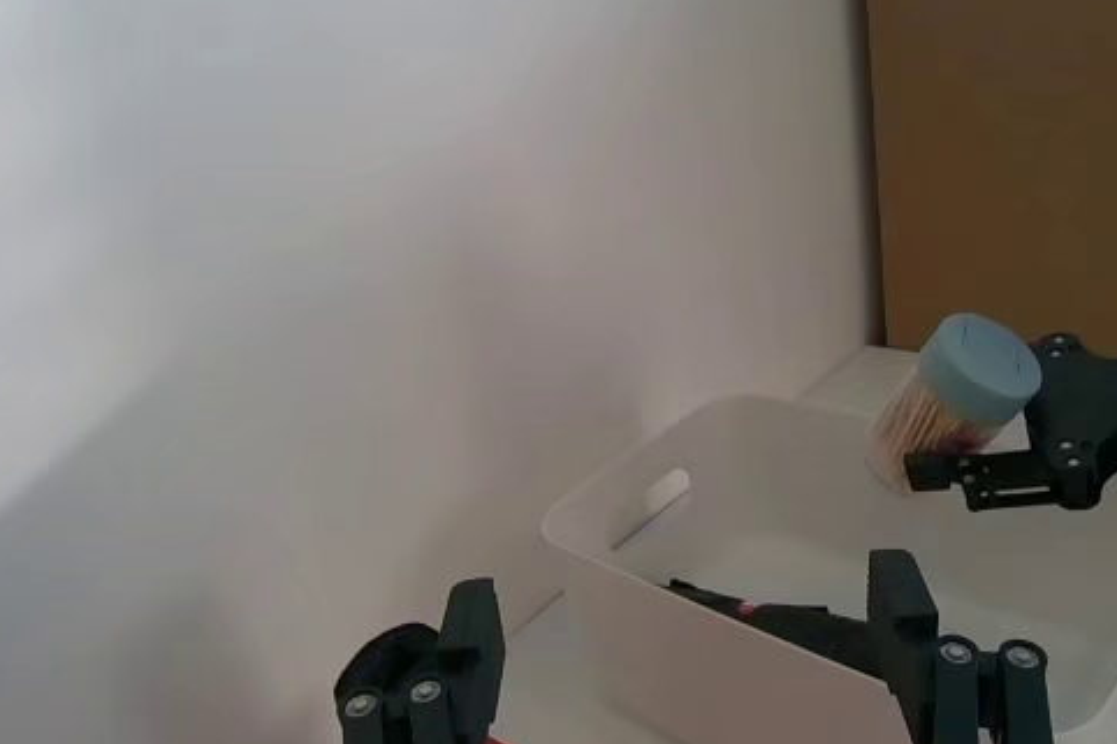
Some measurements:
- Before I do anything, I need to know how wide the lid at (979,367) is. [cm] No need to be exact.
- Approx. 5cm
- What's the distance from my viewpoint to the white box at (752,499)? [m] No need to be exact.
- Approx. 0.63m
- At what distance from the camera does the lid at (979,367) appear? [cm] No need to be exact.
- Approx. 39cm
